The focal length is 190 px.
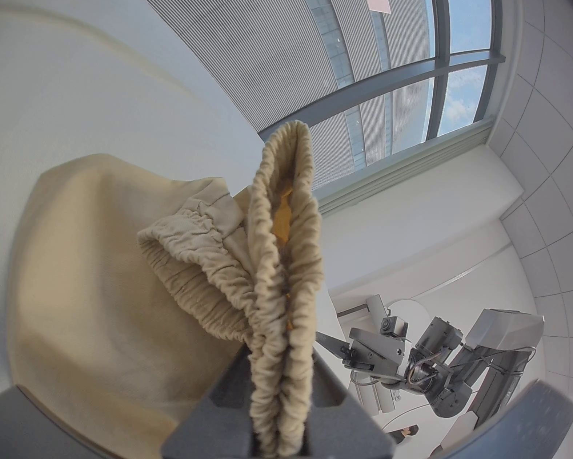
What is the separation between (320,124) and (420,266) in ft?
6.784

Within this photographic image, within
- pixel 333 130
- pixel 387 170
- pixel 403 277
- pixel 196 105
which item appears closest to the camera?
pixel 196 105

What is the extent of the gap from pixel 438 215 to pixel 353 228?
0.948 metres

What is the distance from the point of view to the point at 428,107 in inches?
52.47

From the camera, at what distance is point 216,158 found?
40.0 centimetres

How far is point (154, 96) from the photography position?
25.1 cm

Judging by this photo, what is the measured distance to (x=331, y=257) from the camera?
195.2 cm

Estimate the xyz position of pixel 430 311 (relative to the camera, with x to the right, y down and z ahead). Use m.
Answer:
(1.845, 1.006, 1.932)

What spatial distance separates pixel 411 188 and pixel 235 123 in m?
1.973

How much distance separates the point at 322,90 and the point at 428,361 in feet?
4.819

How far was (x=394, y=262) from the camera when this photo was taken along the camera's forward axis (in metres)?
1.759

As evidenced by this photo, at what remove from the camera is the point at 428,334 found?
22.6 cm

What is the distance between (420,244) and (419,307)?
3.071 ft

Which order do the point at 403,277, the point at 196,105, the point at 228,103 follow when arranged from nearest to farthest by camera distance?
the point at 196,105 < the point at 228,103 < the point at 403,277

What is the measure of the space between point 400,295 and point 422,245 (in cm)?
77.2

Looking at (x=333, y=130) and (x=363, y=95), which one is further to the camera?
(x=333, y=130)

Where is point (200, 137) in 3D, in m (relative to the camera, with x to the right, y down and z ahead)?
(-0.185, -0.203, 0.363)

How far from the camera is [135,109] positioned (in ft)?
0.655

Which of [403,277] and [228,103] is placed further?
[403,277]

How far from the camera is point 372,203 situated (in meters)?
1.970

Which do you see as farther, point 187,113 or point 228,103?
point 228,103

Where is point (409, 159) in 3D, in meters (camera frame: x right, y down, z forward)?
(1.191, -0.674, 1.593)

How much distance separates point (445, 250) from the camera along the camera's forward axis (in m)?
2.040
